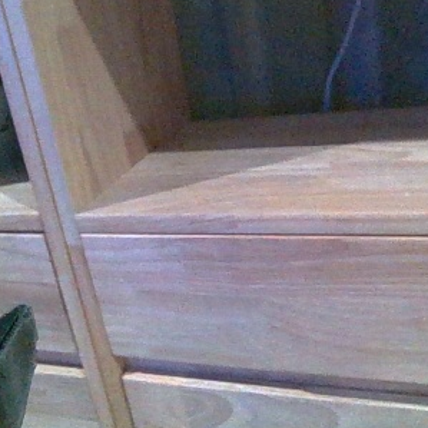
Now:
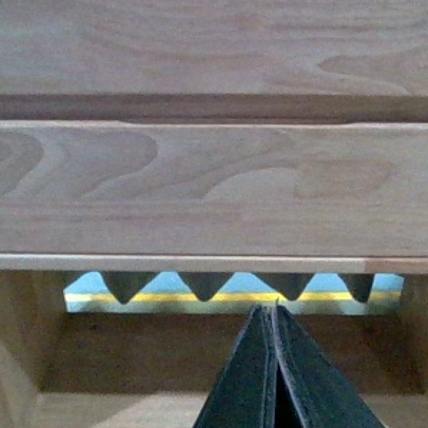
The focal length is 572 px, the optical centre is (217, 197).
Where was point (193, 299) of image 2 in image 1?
out of view
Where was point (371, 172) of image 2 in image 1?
out of view
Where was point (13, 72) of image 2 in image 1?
[209, 348]
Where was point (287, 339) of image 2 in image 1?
on the gripper
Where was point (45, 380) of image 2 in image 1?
out of view
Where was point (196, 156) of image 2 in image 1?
out of view
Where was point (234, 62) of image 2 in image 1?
[412, 356]
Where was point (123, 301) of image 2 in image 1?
out of view
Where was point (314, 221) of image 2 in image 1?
out of view
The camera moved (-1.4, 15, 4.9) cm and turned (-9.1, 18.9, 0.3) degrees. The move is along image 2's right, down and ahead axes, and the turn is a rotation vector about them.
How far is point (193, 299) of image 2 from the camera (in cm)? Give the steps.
Match in image 1: out of view, so can't triangulate
Estimated depth ~ 96.3 cm
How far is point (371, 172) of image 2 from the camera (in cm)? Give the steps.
Match in image 1: out of view, so can't triangulate
Estimated depth ~ 47.3 cm
